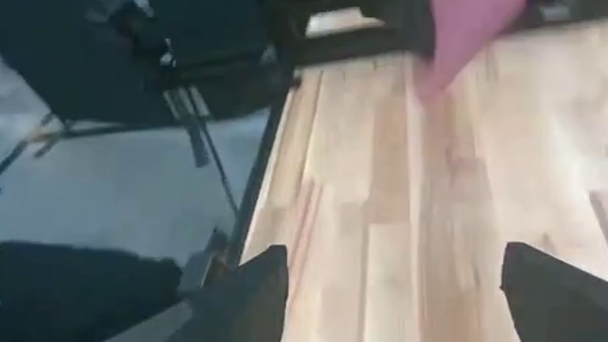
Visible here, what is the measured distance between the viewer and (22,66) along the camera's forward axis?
2.216m

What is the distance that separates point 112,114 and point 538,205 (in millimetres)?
2216

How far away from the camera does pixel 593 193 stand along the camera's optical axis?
39.5 centimetres

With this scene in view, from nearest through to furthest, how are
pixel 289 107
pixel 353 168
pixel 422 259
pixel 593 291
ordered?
pixel 593 291 → pixel 422 259 → pixel 353 168 → pixel 289 107

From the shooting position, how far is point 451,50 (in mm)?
187

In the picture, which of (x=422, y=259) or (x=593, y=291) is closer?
(x=593, y=291)

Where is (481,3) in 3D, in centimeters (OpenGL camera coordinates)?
(6.8, 6.5, -16.3)

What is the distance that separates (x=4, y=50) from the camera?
2.162 meters

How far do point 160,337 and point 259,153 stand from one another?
21.25 inches

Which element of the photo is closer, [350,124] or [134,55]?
[350,124]

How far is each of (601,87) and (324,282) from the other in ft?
1.338

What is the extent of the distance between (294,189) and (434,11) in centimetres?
34.6

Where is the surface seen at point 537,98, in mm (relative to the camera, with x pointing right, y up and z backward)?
(290, 91, -512)

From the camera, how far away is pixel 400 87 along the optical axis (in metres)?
0.612

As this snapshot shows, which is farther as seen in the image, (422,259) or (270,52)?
(270,52)

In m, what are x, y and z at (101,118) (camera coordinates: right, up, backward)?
(-1.009, 0.261, -2.323)

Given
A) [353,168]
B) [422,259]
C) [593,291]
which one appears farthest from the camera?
[353,168]

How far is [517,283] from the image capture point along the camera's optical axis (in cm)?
9.3

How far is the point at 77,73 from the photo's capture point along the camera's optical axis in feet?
6.941

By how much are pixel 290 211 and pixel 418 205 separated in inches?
5.74

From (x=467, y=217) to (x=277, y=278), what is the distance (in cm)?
37.2

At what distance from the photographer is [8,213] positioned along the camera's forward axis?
6.730 feet

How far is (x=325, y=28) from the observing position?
775mm
